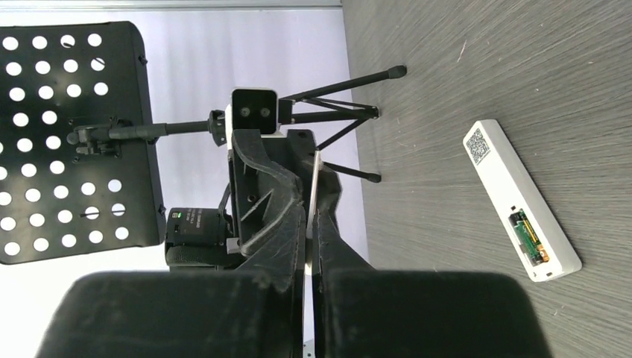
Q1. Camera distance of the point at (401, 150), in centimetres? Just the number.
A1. 53.4

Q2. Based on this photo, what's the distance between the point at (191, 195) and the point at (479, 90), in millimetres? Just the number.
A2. 667

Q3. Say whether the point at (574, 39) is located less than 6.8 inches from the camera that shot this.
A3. nope

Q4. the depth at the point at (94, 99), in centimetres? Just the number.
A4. 55.5

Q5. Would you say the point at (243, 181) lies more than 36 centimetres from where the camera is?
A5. nope

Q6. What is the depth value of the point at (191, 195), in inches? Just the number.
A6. 30.7

